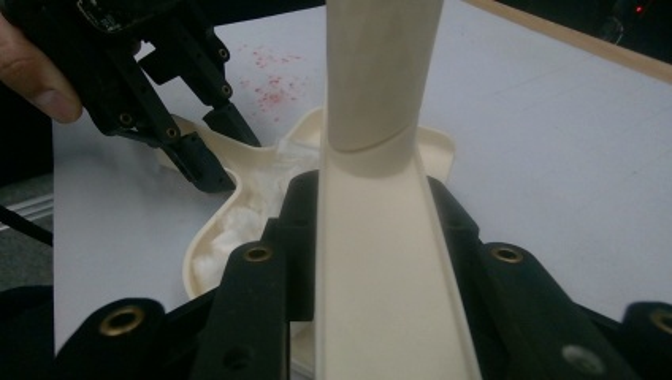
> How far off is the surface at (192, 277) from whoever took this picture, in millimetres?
I'd say 151 millimetres.
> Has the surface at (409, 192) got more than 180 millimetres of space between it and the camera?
nope
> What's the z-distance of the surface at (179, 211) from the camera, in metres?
Looks like 0.207 metres.
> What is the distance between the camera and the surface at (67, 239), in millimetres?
It's 194 millimetres away.
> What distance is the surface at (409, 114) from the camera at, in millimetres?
Estimated at 89 millimetres.
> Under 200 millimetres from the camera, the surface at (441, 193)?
yep
